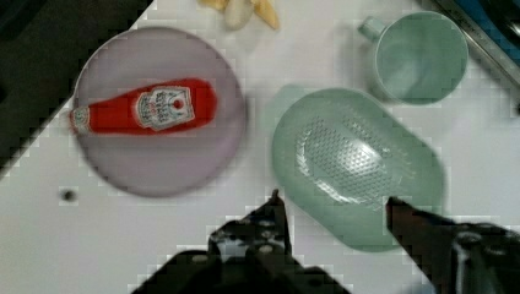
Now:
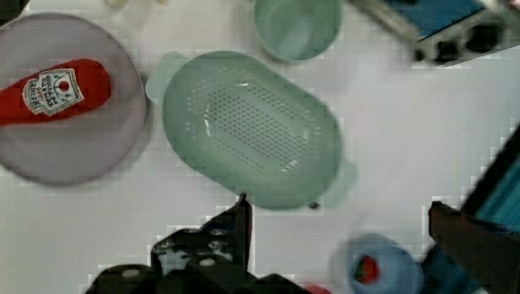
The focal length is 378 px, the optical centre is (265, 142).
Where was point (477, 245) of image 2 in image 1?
on the gripper
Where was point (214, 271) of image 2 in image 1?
on the gripper
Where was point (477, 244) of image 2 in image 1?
on the gripper
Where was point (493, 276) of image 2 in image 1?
on the gripper
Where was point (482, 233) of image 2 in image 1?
on the gripper
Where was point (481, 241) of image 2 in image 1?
on the gripper
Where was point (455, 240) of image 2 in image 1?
on the gripper
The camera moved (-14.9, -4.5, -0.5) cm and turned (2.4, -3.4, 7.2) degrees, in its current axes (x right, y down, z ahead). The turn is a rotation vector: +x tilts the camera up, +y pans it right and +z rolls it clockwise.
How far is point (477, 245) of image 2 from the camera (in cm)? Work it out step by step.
Match in image 1: it moves with the camera, so can't triangulate
Estimated depth ≈ 13.5 cm
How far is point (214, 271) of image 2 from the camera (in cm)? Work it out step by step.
Match in image 1: it moves with the camera, so can't triangulate
Estimated depth ≈ 9.8 cm
